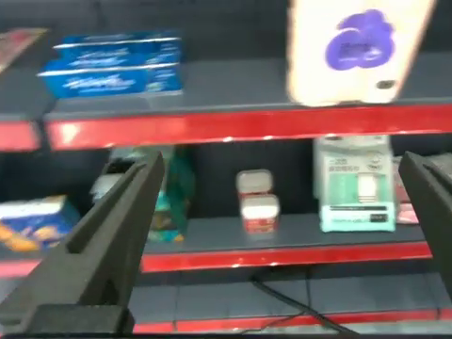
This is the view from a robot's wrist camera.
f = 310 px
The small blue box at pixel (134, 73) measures 4.9 centimeters across.
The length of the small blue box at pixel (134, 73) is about 17.9 centimeters.
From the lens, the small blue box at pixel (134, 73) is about 42.3 centimeters away.
